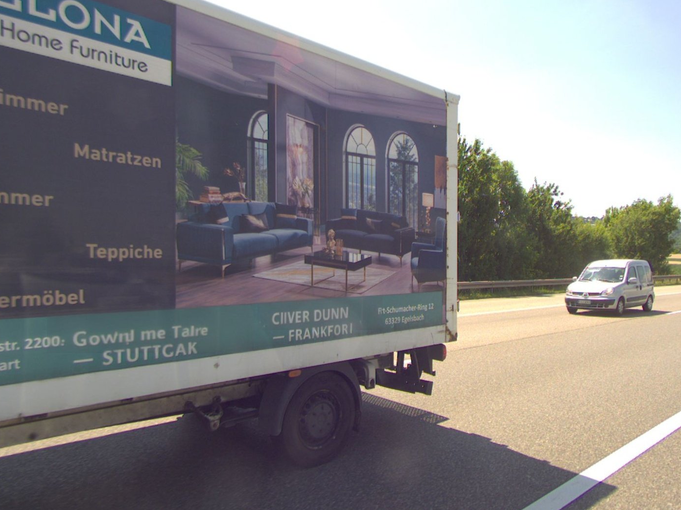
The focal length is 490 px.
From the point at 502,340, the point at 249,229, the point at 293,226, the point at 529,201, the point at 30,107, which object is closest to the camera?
the point at 30,107

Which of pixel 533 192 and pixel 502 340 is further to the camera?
pixel 533 192

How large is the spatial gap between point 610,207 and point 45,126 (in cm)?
7000

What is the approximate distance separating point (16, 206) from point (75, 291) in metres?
0.46

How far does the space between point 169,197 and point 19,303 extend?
2.96ft

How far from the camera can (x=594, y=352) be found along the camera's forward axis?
8.32m

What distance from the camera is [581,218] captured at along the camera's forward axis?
127 feet

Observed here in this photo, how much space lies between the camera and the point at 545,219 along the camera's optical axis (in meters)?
34.2

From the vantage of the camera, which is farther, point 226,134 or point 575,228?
point 575,228

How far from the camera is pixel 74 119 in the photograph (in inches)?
95.7

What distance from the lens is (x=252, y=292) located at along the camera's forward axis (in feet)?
10.1

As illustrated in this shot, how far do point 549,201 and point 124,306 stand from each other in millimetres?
35224

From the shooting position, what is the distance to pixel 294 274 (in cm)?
329

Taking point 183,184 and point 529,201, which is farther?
point 529,201

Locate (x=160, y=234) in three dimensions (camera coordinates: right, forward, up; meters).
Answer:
(-1.01, 2.73, 0.11)

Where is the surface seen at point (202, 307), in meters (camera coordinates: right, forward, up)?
(-0.82, 2.87, -0.30)

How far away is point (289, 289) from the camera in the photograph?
10.8 feet

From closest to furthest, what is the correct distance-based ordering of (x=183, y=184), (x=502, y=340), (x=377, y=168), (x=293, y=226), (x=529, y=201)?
(x=183, y=184)
(x=293, y=226)
(x=377, y=168)
(x=502, y=340)
(x=529, y=201)

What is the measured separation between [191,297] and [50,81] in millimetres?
1262

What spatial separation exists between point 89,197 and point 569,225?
36862mm

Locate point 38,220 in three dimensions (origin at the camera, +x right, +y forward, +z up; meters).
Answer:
(-1.45, 2.33, 0.16)

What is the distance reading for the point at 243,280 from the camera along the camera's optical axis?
306cm

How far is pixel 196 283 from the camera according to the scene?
2856mm
